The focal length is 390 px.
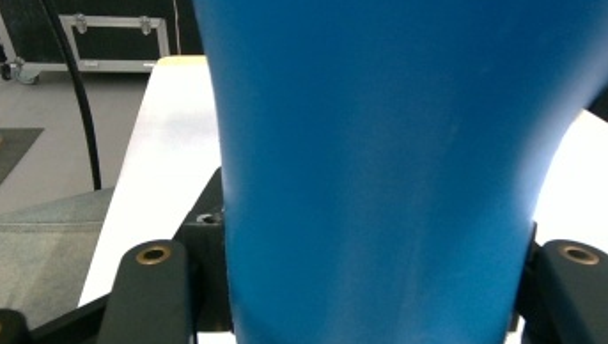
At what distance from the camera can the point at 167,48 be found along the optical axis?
169.5 centimetres

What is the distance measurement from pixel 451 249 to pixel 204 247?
50mm

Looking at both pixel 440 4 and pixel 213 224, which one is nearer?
pixel 440 4

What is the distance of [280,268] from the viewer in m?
0.06

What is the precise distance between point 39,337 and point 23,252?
1.170 feet

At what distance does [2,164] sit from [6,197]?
0.644 feet

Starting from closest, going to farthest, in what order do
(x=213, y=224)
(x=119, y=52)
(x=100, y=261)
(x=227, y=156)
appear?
(x=227, y=156) < (x=213, y=224) < (x=100, y=261) < (x=119, y=52)

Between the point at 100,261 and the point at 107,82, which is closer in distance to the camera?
the point at 100,261

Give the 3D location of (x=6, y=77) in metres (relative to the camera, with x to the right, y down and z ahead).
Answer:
(-1.400, -0.446, 1.784)

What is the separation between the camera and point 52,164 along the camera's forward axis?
1332 mm

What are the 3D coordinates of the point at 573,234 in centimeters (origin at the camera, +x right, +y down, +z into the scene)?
(20.8, 4.9, 29.6)

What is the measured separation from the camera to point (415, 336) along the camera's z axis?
0.07 meters

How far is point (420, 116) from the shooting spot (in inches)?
1.80

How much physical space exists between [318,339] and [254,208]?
1.03 inches

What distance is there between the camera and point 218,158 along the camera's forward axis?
13.55 inches

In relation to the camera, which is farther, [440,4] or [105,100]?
[105,100]

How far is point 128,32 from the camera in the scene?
1.62 m

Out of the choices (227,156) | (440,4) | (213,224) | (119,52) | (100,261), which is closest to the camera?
(440,4)

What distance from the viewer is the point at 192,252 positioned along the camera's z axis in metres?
0.08

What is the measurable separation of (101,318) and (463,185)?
67 millimetres

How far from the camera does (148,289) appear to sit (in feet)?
0.21

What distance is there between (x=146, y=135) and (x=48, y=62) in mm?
1677

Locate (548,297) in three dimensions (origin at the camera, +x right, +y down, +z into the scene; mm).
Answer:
(43, 22, 68)
